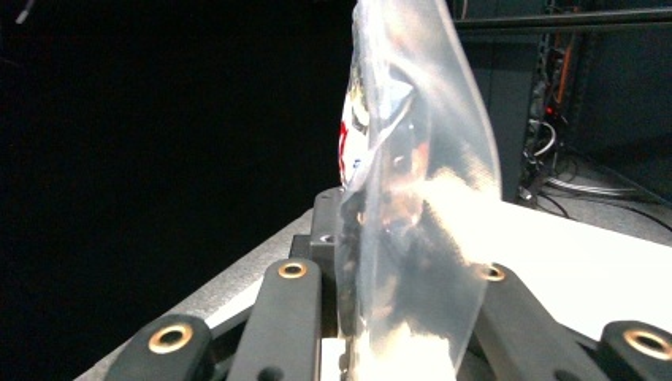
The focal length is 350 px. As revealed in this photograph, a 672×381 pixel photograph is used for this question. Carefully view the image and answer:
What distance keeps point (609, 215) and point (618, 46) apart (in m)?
0.638

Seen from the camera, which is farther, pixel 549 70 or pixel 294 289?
pixel 549 70

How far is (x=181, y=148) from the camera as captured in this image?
2.357 feet

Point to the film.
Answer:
[412,208]

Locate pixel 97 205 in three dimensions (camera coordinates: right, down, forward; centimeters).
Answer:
(-43.5, 2.8, 62.6)

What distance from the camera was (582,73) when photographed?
1.396 meters

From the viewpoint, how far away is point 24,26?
0.529 m

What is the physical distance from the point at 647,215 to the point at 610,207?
113 mm

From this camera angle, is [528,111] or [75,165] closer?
[75,165]

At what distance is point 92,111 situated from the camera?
599 millimetres

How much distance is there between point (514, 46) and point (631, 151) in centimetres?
71.0

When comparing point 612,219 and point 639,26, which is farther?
point 612,219

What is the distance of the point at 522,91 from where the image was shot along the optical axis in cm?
106.3

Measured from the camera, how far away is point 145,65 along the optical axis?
0.647 m

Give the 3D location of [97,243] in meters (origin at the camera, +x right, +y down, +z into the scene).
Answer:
(-0.443, 0.100, 0.636)

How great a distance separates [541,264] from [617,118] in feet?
4.486

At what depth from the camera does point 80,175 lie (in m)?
0.599

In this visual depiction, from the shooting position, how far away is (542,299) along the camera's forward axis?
0.294 m
